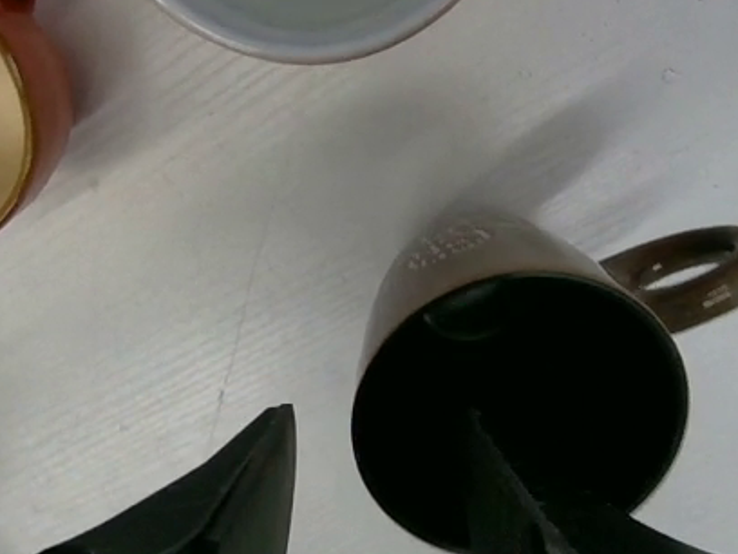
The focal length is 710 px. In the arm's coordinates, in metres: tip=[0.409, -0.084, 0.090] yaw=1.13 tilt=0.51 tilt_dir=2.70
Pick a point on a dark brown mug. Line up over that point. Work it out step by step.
Dark brown mug: pixel (496, 321)
Spot straight below the gripper: (373, 399)
Gap right in the image ≈ 0.037 m
Gap up in the image ≈ -0.011 m (measured parallel to the ground, though from here the point appears above the landing spot)
Image right, in the arm's axes = (cos(yaw), sin(yaw)) = (cos(1.13), sin(1.13)) = (0.427, 0.904)
Image up, in the arm's axes = (-sin(yaw), cos(yaw)) = (-0.904, 0.427)
Move = gap right × image right + gap up × image up = 0.037 × (0.427, 0.904) + (-0.011) × (-0.904, 0.427) = (0.026, 0.029) m
New position = tip + move = (0.409, -0.084) + (0.026, 0.029) = (0.435, -0.055) m
Length of the move = √(0.026² + 0.029²) = 0.039 m
Lined up before the move (within 0.02 m)? 0.039 ≥ 0.02, so no
